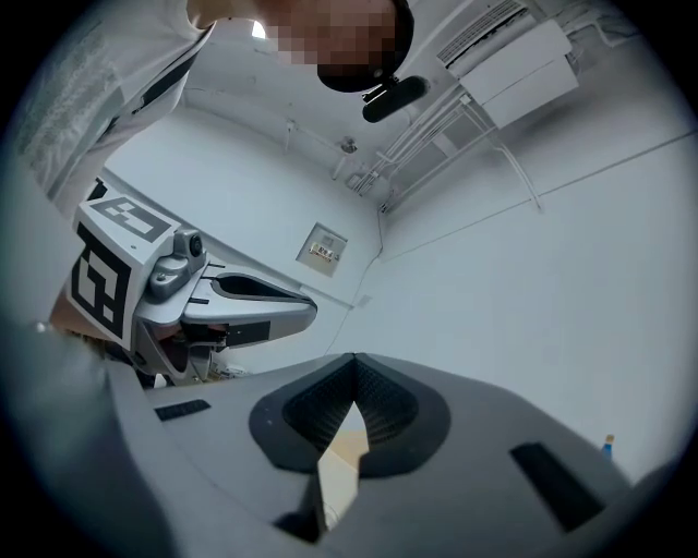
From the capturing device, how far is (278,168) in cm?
170.8

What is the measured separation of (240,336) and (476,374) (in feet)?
3.092

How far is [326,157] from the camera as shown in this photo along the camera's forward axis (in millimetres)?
1851

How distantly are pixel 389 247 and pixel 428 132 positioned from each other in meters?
1.313

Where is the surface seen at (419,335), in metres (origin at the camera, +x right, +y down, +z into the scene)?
(0.462, 0.402, 1.040)

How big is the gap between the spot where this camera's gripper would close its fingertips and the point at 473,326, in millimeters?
927

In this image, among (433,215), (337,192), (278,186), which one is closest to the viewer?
(433,215)

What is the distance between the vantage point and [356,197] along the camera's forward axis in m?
2.168

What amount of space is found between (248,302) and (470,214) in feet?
4.678

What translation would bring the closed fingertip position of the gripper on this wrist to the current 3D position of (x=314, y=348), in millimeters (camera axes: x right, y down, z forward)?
(-387, 719, 1550)

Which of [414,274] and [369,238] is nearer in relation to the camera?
[414,274]

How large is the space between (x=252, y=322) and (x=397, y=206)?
2413mm

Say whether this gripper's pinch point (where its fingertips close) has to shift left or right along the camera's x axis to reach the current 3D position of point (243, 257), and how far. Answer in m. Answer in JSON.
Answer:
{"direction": "left", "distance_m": 1.094}

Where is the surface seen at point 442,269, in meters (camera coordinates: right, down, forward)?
(0.660, -0.047, 1.109)

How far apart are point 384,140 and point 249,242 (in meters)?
1.858

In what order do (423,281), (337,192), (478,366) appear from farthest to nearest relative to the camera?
1. (337,192)
2. (423,281)
3. (478,366)

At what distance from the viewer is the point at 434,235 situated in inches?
51.88

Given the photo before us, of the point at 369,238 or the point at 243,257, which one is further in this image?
the point at 369,238

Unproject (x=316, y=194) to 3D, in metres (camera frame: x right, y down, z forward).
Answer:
(-0.429, -1.016, 1.899)

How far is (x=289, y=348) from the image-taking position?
5.113ft

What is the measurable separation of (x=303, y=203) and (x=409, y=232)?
1253 mm

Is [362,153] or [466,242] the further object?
[362,153]

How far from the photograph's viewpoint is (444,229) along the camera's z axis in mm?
1241

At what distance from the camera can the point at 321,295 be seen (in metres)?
1.795

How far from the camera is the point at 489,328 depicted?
2.139 ft

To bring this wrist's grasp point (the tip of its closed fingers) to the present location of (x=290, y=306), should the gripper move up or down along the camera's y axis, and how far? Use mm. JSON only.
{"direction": "up", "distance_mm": 28}

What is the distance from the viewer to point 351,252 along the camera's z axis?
1.998m
